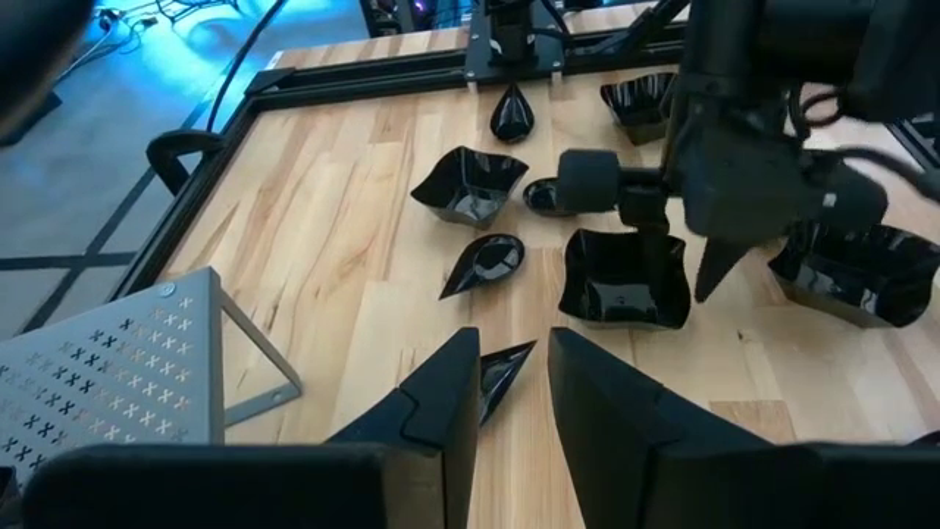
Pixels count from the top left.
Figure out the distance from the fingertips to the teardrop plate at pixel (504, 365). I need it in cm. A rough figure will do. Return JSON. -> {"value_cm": 23}
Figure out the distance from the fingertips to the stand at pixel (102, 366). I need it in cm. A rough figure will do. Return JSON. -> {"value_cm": 23}
